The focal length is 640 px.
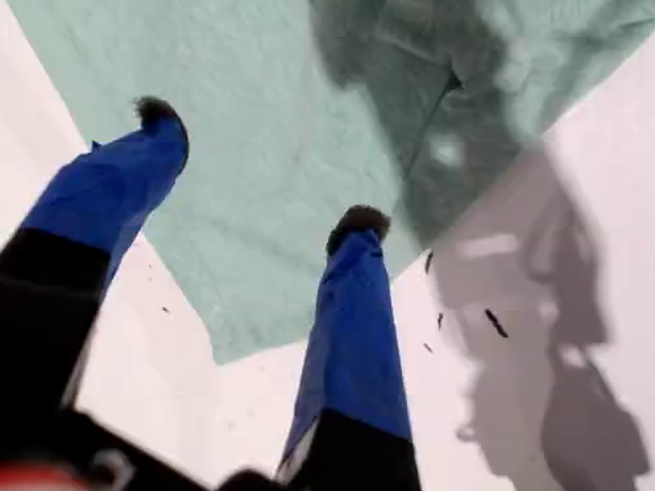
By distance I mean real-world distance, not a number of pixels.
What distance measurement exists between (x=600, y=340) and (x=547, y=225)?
5.6cm

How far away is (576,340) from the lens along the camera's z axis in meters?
0.270

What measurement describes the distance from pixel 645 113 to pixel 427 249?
0.098 m

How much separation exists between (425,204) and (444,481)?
0.541ft

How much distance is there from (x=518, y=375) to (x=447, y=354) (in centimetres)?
3.3

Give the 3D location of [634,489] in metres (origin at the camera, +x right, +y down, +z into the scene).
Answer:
(0.142, 0.113, 0.298)

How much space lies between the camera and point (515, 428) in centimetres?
30.7

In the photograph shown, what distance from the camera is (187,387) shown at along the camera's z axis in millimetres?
396

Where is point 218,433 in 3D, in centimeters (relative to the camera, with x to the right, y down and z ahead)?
(-6.9, 11.9, 40.6)

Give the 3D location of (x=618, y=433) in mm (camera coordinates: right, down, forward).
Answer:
(129, 84, 286)

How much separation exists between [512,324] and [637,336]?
1.90 inches

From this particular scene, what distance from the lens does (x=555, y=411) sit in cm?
29.3

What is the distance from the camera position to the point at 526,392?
0.294m

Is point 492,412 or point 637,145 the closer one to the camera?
point 637,145

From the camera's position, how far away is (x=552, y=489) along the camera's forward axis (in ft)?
1.039

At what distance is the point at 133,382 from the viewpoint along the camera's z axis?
0.411 metres

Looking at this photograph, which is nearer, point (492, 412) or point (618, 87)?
point (618, 87)

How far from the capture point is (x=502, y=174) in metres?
0.247

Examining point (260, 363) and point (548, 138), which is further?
point (260, 363)

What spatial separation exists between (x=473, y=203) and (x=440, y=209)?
1.4 cm

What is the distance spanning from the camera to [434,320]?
0.295 meters
